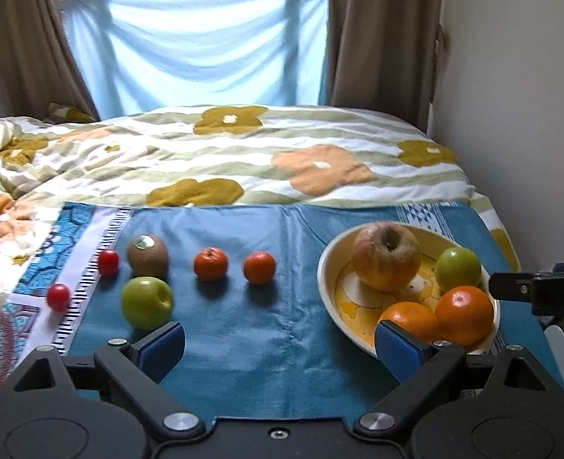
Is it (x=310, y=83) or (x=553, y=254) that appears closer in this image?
(x=553, y=254)

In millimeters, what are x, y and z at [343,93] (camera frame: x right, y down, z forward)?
(287, -641, 1460)

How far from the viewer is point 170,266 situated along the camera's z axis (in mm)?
377

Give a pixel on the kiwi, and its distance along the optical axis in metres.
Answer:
(146, 254), 0.344 metres

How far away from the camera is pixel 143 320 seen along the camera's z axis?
0.283 m

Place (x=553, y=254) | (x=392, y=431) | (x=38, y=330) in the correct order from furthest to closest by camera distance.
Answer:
(x=553, y=254) > (x=38, y=330) > (x=392, y=431)

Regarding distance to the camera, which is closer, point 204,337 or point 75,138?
point 204,337

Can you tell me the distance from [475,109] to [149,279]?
1.277 metres

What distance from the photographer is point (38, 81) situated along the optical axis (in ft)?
4.239

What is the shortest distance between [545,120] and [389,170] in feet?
1.774

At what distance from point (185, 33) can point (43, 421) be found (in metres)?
1.707

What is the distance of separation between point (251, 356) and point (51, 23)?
177.0 cm

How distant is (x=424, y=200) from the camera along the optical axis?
0.828 m

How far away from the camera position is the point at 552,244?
0.730m

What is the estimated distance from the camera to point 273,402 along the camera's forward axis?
0.251 metres

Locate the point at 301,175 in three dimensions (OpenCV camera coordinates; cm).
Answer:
(5.4, -15.0, 91.8)

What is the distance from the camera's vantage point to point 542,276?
0.153 m

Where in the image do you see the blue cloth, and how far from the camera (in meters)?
(240,342), 0.300 meters

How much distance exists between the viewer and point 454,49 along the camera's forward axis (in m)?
1.127
